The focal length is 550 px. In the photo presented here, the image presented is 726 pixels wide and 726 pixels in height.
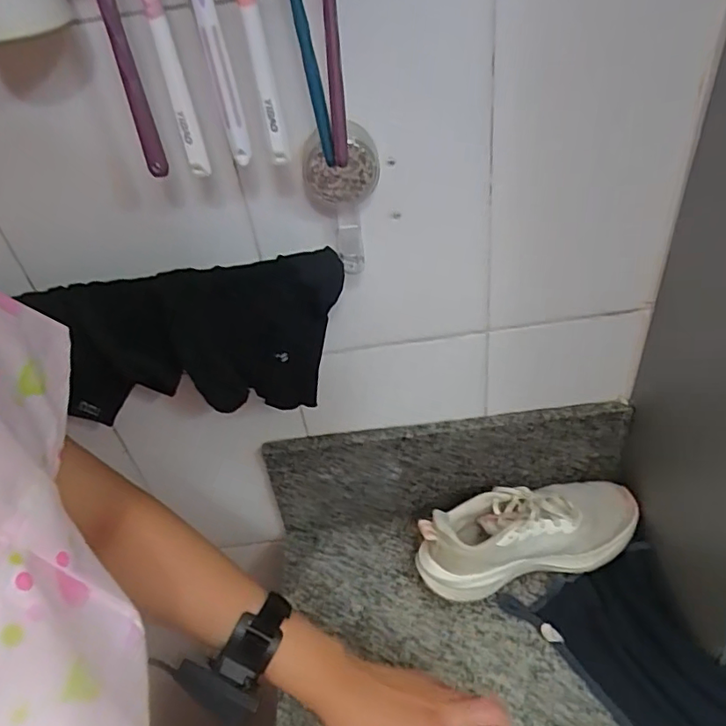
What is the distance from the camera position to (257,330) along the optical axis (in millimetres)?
460

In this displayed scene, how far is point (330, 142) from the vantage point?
0.355 meters

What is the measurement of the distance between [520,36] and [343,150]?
35.0 centimetres

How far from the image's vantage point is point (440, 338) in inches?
21.61

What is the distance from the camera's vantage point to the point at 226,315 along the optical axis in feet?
1.487

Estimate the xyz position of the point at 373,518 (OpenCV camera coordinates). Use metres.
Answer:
(0.014, 0.192, 0.685)

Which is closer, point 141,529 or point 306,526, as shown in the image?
point 141,529

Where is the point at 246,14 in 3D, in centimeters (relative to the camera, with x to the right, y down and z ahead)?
(-6.6, -19.7, 31.3)

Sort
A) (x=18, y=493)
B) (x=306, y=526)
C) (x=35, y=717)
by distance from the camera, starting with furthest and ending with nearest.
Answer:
1. (x=306, y=526)
2. (x=18, y=493)
3. (x=35, y=717)

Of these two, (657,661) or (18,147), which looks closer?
(18,147)

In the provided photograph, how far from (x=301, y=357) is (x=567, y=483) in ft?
1.246

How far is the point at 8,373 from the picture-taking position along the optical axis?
318 millimetres

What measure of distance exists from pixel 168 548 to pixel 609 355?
0.456m

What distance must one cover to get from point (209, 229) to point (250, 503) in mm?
362

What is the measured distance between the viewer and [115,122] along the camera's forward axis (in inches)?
15.90

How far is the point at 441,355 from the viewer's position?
56.3 cm

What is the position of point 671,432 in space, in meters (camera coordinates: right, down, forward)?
(0.331, 0.075, 0.596)

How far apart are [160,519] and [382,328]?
0.849 feet

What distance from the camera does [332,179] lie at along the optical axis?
1.359 ft

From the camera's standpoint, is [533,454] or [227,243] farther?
[533,454]

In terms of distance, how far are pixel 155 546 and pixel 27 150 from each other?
312mm

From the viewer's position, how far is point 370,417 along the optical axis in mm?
605

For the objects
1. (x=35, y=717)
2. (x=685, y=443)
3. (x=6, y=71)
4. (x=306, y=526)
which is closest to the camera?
(x=35, y=717)
